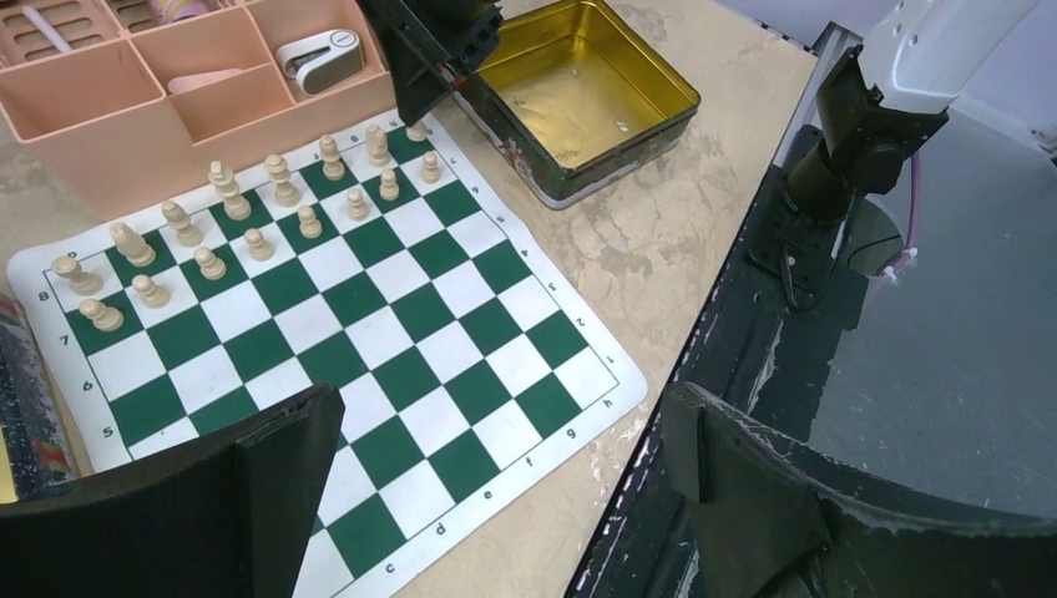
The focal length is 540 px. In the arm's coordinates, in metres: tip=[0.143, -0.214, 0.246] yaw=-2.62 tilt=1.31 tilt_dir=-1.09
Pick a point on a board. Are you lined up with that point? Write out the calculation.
Board: pixel (416, 308)
Where the gripper would land if lowered vertically: (469, 503)
Error right in the image ≈ -0.048 m
Error up in the image ≈ 0.138 m
Image right, in the arm's axes = (cos(yaw), sin(yaw)) = (cos(-2.62), sin(-2.62)) = (-0.867, -0.498)
Image up, in the arm's axes = (-sin(yaw), cos(yaw)) = (0.498, -0.867)
Move = error right · image right + error up · image up = -0.048 · (-0.867, -0.498) + 0.138 · (0.498, -0.867) = (0.110, -0.096) m
Goal = tip + move = (0.143, -0.214) + (0.110, -0.096) = (0.253, -0.310) m
Distance to move = √(0.110² + (-0.096)²) = 0.146 m
Lined up (within 0.02 m)? 0.146 ≥ 0.02, so no
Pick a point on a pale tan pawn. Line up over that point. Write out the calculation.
Pale tan pawn: pixel (104, 314)
Where the gripper would land if lowered vertically: (469, 503)
Error right in the image ≈ -0.248 m
Error up in the image ≈ 0.109 m
Image right, in the arm's axes = (cos(yaw), sin(yaw)) = (cos(-2.62), sin(-2.62)) = (-0.867, -0.498)
Image up, in the arm's axes = (-sin(yaw), cos(yaw)) = (0.498, -0.867)
Move = error right · image right + error up · image up = -0.248 · (-0.867, -0.498) + 0.109 · (0.498, -0.867) = (0.269, 0.029) m
Goal = tip + move = (0.143, -0.214) + (0.269, 0.029) = (0.412, -0.185) m
Distance to move = √(0.269² + 0.029²) = 0.271 m
Lined up to begin with (within 0.02 m)? 0.271 ≥ 0.02, so no
